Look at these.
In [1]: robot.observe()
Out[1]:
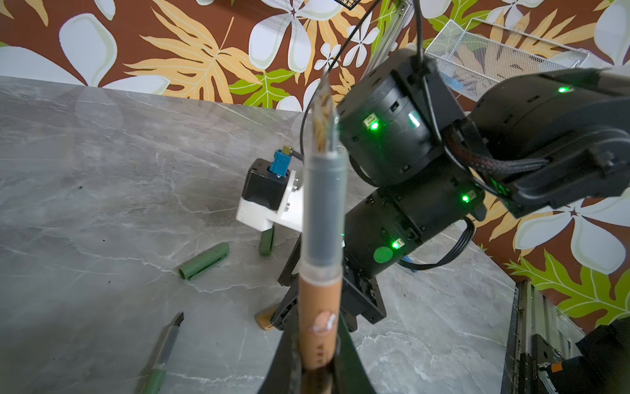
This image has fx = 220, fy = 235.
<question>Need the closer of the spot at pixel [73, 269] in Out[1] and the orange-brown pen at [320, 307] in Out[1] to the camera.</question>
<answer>the orange-brown pen at [320, 307] in Out[1]</answer>
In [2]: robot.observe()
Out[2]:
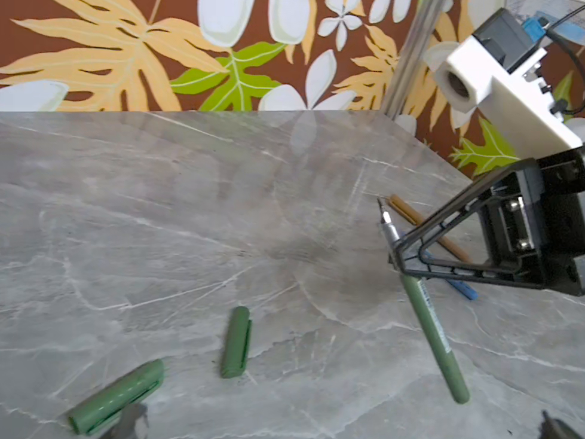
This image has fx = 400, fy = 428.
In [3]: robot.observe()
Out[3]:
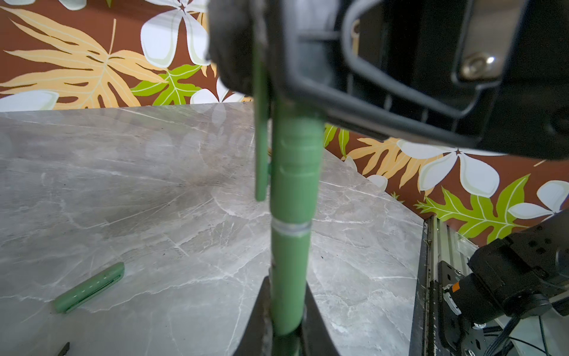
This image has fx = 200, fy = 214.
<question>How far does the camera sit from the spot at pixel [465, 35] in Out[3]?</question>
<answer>5.7 cm</answer>
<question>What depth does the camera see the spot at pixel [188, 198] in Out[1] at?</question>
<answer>30.7 cm</answer>
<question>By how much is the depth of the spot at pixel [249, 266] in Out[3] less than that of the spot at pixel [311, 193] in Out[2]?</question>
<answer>22.9 cm</answer>
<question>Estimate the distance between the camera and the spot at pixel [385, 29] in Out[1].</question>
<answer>70.3 cm</answer>
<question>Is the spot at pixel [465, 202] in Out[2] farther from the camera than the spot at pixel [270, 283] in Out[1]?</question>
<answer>no</answer>
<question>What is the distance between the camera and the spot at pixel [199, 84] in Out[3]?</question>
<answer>59.4 cm</answer>
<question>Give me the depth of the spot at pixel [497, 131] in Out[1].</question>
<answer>14.8 cm</answer>
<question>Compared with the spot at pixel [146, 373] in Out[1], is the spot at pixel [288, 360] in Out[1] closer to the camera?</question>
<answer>yes</answer>
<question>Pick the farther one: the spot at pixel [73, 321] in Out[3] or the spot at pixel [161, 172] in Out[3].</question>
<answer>the spot at pixel [161, 172] in Out[3]</answer>
